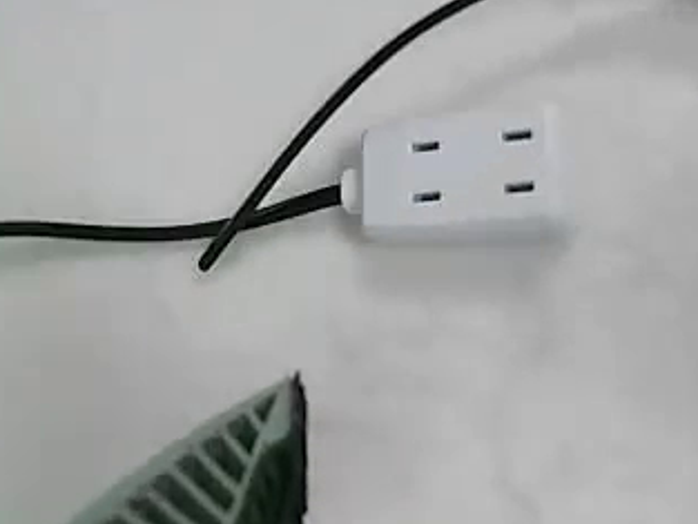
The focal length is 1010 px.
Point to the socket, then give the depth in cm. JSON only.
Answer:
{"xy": [462, 177], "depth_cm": 22.0}

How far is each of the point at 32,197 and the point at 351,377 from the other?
0.098 metres

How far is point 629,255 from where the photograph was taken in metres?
0.215

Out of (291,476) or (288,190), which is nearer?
(291,476)

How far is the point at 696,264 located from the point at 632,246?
13 mm

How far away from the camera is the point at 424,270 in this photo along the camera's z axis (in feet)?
0.752

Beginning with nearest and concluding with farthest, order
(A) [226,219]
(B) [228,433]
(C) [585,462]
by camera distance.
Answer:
(B) [228,433] → (C) [585,462] → (A) [226,219]

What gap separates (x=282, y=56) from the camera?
243 mm

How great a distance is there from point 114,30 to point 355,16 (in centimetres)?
6.4

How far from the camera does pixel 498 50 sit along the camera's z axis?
227 mm

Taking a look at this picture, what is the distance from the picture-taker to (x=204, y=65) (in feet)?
0.816

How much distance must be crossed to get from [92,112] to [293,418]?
160 mm

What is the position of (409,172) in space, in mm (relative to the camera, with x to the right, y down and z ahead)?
(13, -20, 224)

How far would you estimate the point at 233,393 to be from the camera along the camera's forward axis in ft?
0.794

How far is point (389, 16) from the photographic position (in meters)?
0.235

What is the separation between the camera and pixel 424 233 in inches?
8.85

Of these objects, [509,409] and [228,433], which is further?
[509,409]

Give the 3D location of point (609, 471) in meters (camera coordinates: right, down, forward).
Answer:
(0.054, 0.043, 0.213)
